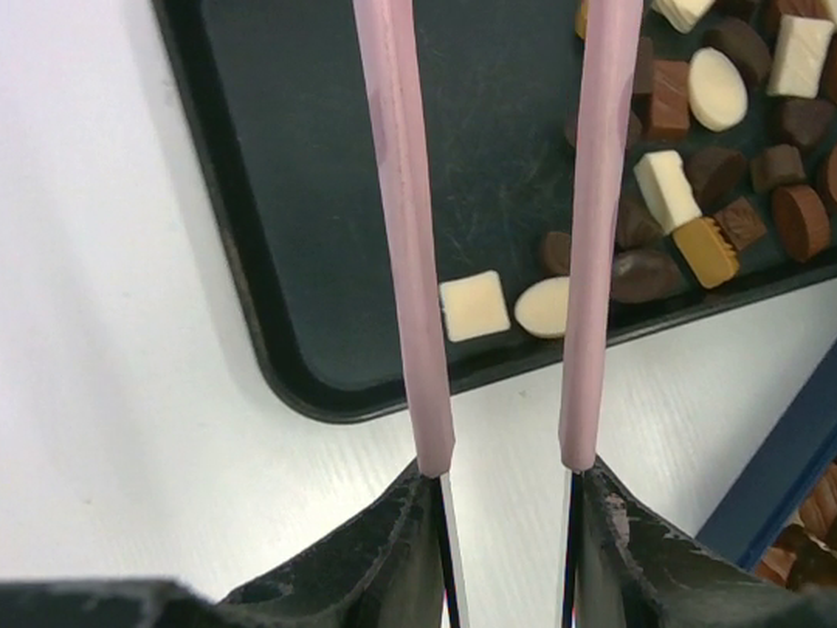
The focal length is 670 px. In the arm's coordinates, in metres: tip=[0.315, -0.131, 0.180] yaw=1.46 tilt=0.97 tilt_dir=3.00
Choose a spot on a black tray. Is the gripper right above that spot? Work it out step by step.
Black tray: at (262, 53)
Going straight down, the gripper lands at: (495, 444)
Gap right in the picture ≈ -0.111 m
Gap up in the picture ≈ 0.186 m
Picture right, in the arm's axes = (cos(yaw), sin(yaw)) = (cos(1.46), sin(1.46)) = (0.111, 0.994)
Picture up, in the arm's axes = (-sin(yaw), cos(yaw)) = (-0.994, 0.111)
Move = gap right × picture right + gap up × picture up = -0.111 × (0.111, 0.994) + 0.186 × (-0.994, 0.111) = (-0.197, -0.090) m
Target = tip + move = (0.315, -0.131) + (-0.197, -0.090) = (0.118, -0.221) m
Length of the move = √((-0.197)² + (-0.090)²) = 0.217 m
Lined up (within 0.02 m)? 0.217 ≥ 0.02, so no
